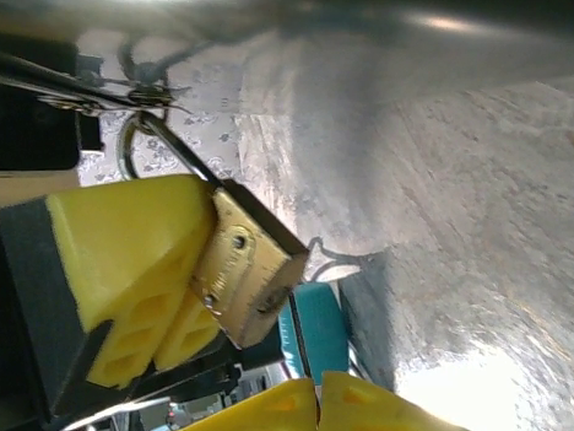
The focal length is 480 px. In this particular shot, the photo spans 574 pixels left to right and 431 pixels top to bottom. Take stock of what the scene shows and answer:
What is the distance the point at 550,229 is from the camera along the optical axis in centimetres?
12.6

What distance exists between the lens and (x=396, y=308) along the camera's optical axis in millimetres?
237

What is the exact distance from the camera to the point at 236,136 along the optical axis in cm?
69.2

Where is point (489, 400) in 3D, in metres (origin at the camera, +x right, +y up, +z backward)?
(0.074, -0.067, -0.169)

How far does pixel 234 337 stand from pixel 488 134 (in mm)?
97

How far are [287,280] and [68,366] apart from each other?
58 millimetres

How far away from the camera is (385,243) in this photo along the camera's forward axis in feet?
0.78

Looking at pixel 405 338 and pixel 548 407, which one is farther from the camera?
pixel 405 338

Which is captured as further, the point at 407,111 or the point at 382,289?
the point at 382,289

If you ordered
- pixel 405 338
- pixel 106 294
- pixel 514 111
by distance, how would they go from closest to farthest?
pixel 106 294
pixel 514 111
pixel 405 338

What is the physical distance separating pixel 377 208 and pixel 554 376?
0.397 ft

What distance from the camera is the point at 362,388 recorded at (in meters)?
0.08

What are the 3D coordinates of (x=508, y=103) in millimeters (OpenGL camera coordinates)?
(64, 32, -134)

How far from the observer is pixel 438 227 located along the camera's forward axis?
18.4 centimetres

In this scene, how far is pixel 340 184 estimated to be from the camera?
0.29m

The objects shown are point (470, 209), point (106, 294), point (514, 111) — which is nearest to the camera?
point (106, 294)

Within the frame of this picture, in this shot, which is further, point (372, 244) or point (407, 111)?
point (372, 244)

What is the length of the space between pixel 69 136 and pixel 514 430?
0.629 feet

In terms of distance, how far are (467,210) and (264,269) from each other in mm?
90

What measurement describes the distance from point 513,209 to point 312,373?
0.20 m

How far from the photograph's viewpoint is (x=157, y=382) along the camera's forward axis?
16.4 cm

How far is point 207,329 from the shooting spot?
0.492ft

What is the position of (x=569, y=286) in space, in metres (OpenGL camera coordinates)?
(0.075, -0.019, -0.123)
